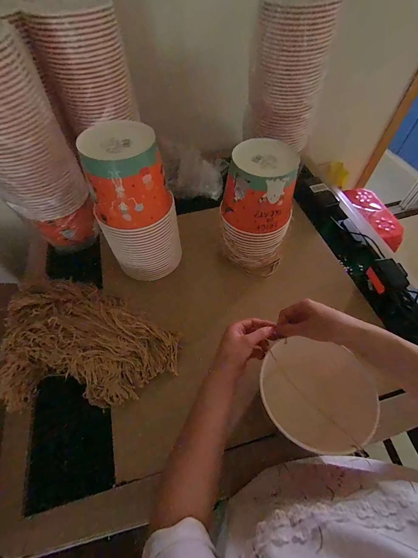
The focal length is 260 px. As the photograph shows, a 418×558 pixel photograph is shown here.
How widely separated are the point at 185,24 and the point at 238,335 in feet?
2.80

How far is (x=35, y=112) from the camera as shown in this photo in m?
0.43

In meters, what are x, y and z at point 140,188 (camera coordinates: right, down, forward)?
(-0.115, -0.152, 0.429)

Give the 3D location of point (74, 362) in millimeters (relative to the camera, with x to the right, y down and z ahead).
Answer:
(-244, 152, 464)

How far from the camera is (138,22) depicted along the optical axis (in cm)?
67.6

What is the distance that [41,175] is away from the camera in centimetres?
48.5

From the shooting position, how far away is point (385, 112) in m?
1.13

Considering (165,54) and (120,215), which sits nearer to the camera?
(120,215)

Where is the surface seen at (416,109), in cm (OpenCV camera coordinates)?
(154.9, -125.8, 190.2)

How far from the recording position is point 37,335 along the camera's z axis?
1.599 ft

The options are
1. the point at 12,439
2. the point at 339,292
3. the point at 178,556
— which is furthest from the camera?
the point at 339,292

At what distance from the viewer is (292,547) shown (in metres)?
0.25

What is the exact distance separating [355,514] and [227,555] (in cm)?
14.9

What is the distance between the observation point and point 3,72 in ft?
1.25

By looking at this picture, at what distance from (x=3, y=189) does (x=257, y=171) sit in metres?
0.50

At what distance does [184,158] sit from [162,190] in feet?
1.04

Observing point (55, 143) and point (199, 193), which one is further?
point (199, 193)

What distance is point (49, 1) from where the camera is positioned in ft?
1.75

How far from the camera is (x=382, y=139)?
1.22m

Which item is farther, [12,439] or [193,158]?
[193,158]

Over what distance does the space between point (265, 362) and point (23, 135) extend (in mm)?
545

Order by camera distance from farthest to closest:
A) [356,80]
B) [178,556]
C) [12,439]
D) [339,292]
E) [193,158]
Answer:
[356,80], [193,158], [339,292], [12,439], [178,556]

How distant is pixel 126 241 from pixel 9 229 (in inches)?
28.08
